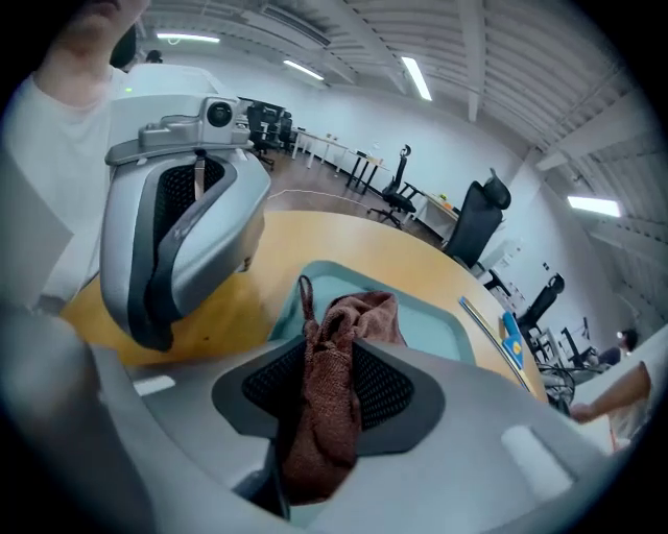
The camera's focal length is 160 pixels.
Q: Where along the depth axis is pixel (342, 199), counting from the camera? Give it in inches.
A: 107.3 inches
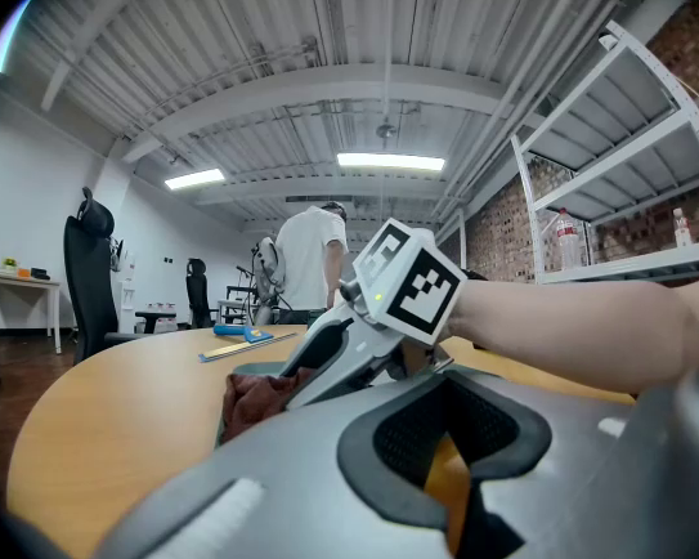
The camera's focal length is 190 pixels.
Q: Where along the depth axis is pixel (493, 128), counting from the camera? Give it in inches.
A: 63.3 inches
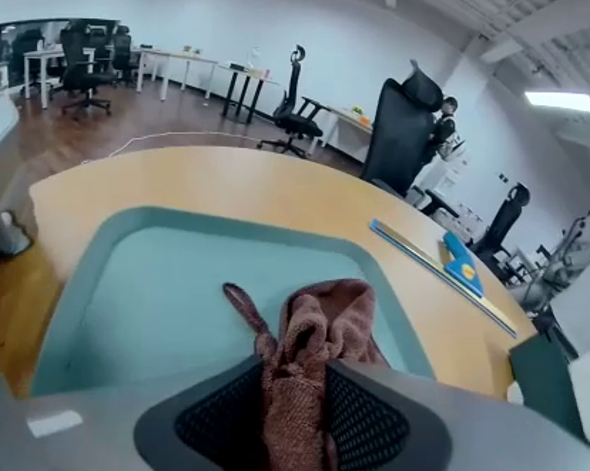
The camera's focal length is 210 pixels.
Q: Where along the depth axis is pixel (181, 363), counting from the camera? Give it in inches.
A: 3.8 inches
